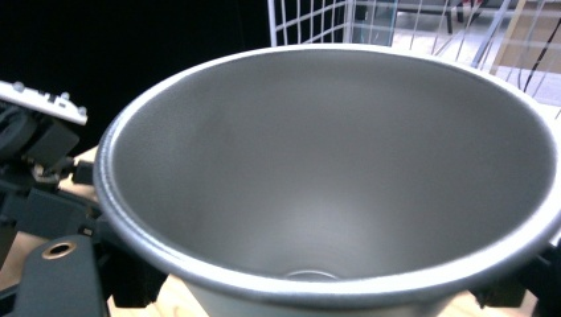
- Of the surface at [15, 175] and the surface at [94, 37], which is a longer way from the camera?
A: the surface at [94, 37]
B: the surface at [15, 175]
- A
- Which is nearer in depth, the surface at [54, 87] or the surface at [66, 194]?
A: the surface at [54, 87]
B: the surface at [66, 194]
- B
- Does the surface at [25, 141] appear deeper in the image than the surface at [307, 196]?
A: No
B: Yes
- B
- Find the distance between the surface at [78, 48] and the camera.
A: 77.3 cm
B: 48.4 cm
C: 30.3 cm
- A
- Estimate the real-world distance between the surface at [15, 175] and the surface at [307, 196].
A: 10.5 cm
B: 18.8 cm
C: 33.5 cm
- B
